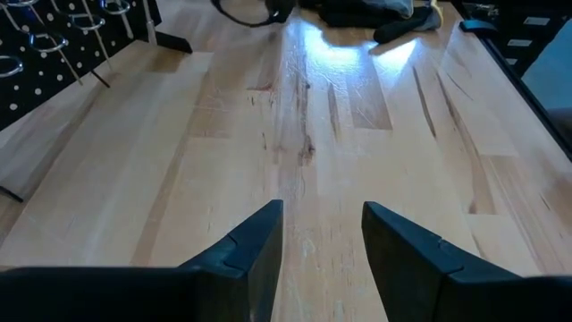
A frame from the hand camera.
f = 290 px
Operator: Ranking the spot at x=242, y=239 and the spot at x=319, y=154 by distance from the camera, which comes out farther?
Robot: the spot at x=319, y=154
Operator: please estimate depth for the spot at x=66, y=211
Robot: About 24.1 cm.
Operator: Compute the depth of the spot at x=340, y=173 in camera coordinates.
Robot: The spot at x=340, y=173 sits about 28.0 cm away.
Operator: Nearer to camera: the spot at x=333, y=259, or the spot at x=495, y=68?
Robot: That's the spot at x=333, y=259.
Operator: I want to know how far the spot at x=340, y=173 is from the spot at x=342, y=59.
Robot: Roughly 20.1 cm.
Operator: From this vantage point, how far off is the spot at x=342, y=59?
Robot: Roughly 40.5 cm from the viewpoint.
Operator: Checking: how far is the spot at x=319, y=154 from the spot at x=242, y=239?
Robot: Around 22.6 cm, point to point.
